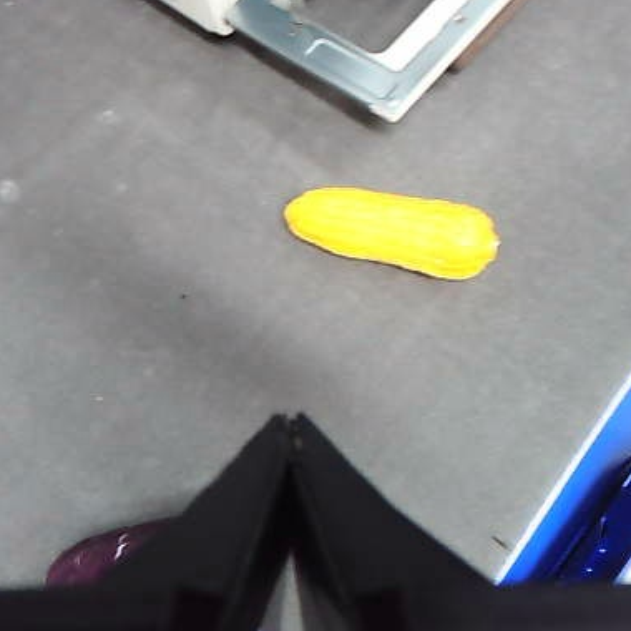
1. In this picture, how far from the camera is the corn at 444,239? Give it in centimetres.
44.2 centimetres
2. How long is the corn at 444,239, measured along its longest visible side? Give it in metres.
0.135 metres
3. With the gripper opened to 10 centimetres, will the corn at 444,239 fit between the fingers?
Yes
